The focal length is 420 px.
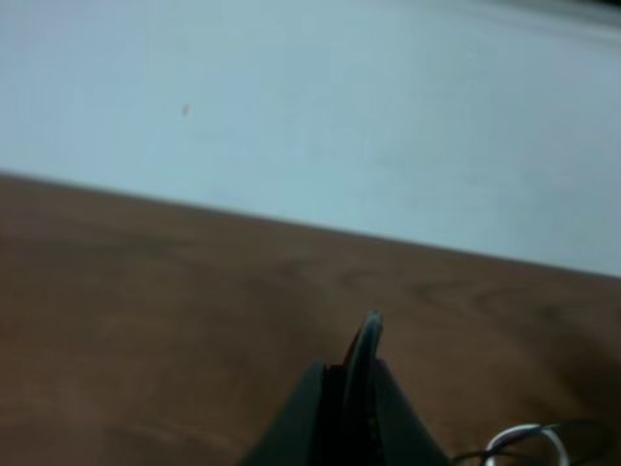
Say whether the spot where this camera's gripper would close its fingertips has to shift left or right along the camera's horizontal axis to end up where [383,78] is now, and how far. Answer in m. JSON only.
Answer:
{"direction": "right", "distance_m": 0.085}

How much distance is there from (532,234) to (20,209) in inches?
30.83

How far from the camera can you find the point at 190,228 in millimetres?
658

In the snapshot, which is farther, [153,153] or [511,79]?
[153,153]

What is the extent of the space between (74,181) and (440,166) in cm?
57.2

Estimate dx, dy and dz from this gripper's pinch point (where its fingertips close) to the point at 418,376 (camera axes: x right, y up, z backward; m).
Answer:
(0.129, -0.145, -0.421)

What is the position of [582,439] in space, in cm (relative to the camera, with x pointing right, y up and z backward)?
(32.9, -25.0, -47.6)

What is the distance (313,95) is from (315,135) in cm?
5.8

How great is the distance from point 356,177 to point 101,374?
1.337 ft

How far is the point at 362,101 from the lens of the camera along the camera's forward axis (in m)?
0.543

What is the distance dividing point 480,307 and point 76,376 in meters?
0.525

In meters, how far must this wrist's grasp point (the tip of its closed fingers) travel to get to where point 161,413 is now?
0.429

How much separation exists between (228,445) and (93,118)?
0.473 m

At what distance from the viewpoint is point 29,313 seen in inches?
20.72

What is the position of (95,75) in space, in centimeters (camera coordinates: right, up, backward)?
(-28.0, 20.6, -57.1)

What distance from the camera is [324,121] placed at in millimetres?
569

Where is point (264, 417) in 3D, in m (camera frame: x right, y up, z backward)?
(-0.049, -0.202, -0.464)

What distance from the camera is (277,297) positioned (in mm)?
582

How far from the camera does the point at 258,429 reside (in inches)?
17.89

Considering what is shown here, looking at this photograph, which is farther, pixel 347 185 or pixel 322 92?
pixel 347 185

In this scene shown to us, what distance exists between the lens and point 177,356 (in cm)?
50.6

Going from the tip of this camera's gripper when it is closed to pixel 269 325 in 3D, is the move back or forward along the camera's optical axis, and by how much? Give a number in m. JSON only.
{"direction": "forward", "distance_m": 0.454}

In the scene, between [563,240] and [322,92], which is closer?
[322,92]

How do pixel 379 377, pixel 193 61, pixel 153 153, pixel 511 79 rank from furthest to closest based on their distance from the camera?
pixel 153 153, pixel 193 61, pixel 511 79, pixel 379 377

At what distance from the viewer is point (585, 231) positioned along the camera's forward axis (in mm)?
631

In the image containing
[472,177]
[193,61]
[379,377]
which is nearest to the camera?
[379,377]

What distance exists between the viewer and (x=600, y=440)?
1.564 feet
